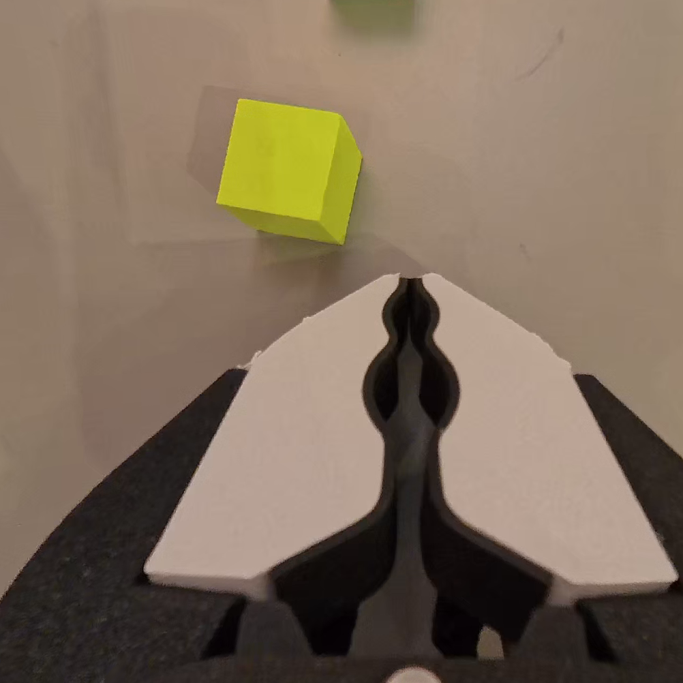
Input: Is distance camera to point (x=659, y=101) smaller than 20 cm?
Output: Yes.
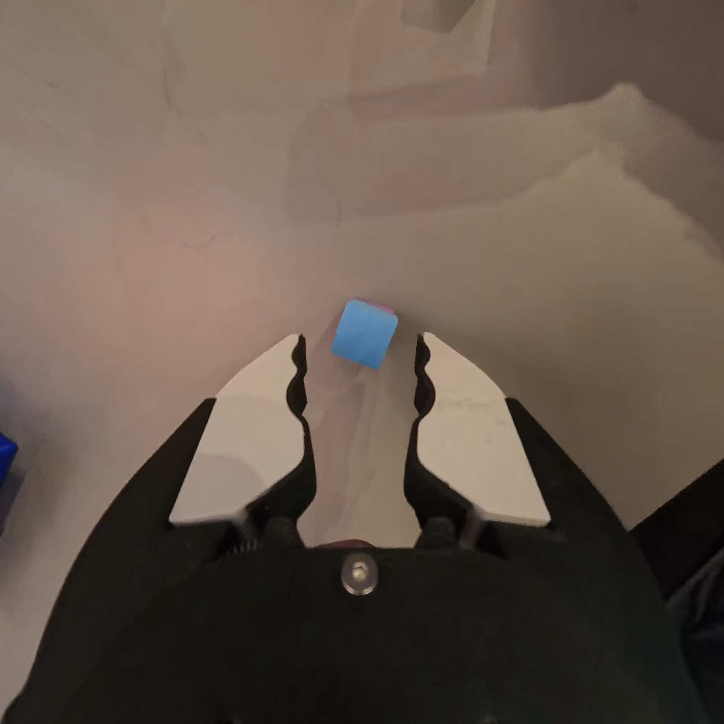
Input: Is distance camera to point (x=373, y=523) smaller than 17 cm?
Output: No.
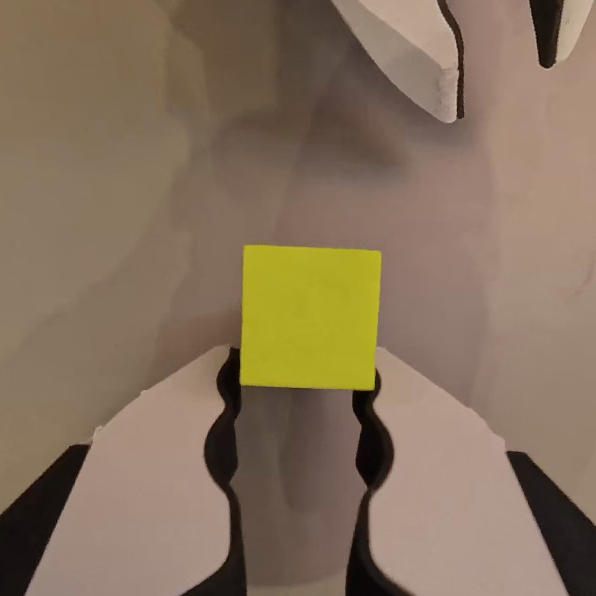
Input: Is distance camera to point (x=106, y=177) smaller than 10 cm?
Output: No.
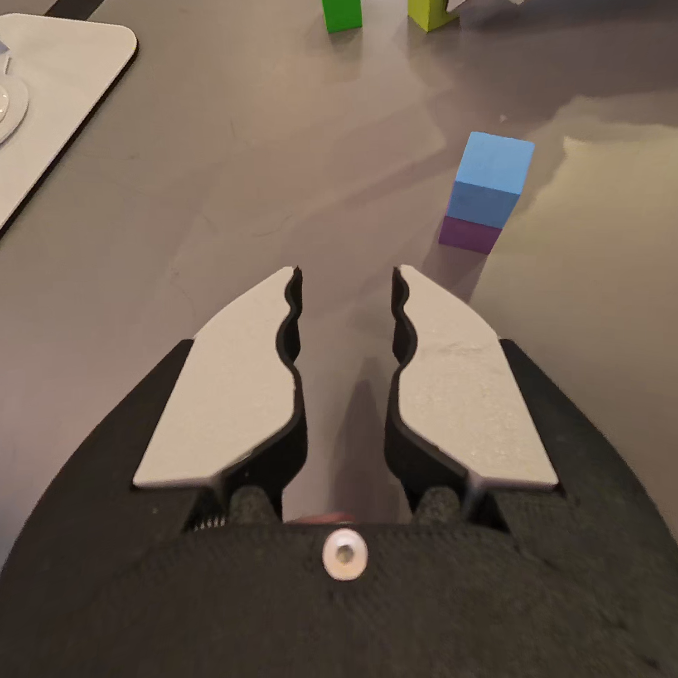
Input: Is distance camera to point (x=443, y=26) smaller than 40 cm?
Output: Yes.
